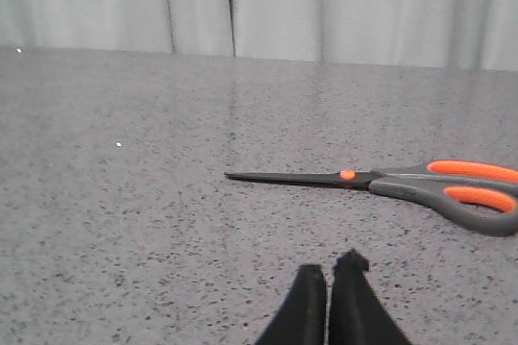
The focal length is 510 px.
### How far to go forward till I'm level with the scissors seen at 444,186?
Close to 20.3cm.

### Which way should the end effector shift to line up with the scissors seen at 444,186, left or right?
From what I can see, right.

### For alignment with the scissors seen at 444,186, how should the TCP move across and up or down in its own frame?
You'd move 7.7cm to the right and 6.2cm down.

